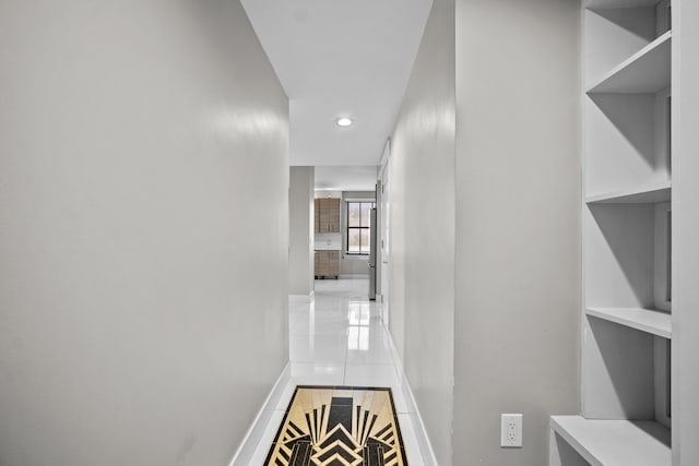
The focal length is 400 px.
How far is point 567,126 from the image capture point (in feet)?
5.26

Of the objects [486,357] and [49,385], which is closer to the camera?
[49,385]

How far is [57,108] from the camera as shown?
0.83 metres

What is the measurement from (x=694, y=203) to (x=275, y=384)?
2628 millimetres

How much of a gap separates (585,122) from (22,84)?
176 cm

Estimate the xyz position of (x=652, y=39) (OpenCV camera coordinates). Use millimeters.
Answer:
(1187, -757, 1552)

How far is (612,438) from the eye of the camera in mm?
1416

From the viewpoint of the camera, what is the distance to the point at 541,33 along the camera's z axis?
160cm

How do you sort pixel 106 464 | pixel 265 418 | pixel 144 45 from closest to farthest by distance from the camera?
pixel 106 464 → pixel 144 45 → pixel 265 418

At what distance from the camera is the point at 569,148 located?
1.60 meters

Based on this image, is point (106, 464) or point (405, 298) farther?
point (405, 298)

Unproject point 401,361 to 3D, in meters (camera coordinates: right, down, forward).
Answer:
(0.44, 1.10, 3.39)

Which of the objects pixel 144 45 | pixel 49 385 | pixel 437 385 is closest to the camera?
pixel 49 385

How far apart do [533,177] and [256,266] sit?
157 centimetres

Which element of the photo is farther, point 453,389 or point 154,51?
point 453,389

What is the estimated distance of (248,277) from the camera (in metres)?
2.20

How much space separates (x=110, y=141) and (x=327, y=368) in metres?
3.13

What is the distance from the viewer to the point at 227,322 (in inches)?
73.5

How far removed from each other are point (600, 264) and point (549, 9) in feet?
3.43

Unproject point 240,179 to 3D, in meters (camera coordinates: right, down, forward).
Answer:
(-0.56, -0.28, 2.06)

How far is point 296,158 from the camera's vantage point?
20.1 ft

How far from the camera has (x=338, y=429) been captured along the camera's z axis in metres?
2.54

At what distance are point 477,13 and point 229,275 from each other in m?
1.57
